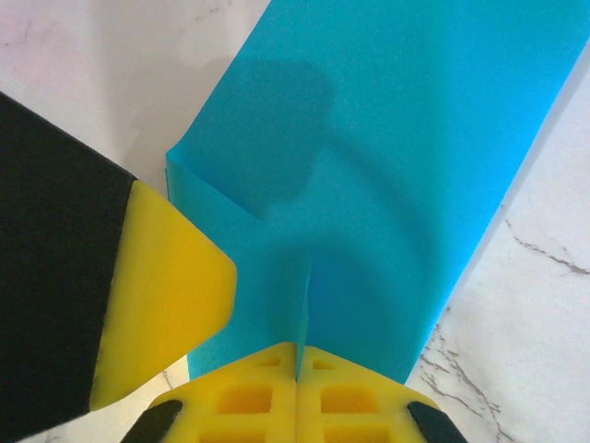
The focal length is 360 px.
Given the point at x=196, y=254 and the point at x=170, y=382, return the one farther from the camera. The point at x=170, y=382.
Measure the straight-line distance from the paper at x=395, y=166 to the point at x=546, y=346. 5.6 centimetres.
please estimate depth for the paper at x=395, y=166 9.9 centimetres.
Is the point at x=164, y=109 more remote from the camera than the point at x=452, y=329? (Y/N) Y.
